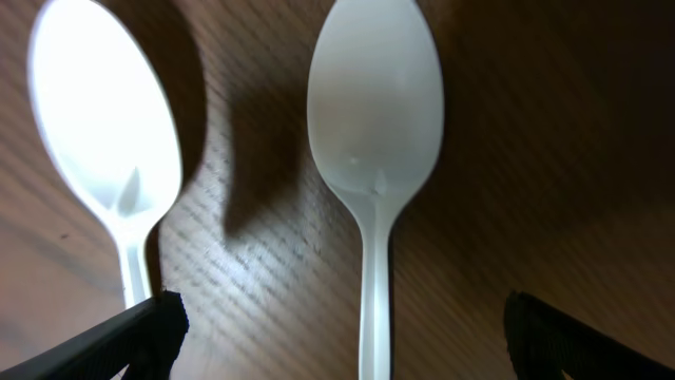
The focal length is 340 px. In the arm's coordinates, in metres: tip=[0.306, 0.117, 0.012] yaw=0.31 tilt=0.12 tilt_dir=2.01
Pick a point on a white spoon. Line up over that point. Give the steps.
White spoon: at (101, 111)
Spot straight below the gripper: (338, 266)
Offset right in the picture ≈ -0.066 m
Offset up in the picture ≈ 0.053 m
Picture right, in the arm's axes = (cos(yaw), sin(yaw)) = (cos(0.31), sin(0.31)) = (0.952, 0.305)
Picture up, in the arm's axes = (-sin(yaw), cos(yaw)) = (-0.305, 0.952)
Move = offset right * picture right + offset up * picture up = -0.066 * (0.952, 0.305) + 0.053 * (-0.305, 0.952) = (-0.079, 0.030) m
Target = tip + move = (0.306, 0.117) + (-0.079, 0.030) = (0.227, 0.147) m
Length of the move = sqrt((-0.079)^2 + 0.030^2) = 0.085 m
Lined up before moving (within 0.02 m)? 0.085 >= 0.02, so no
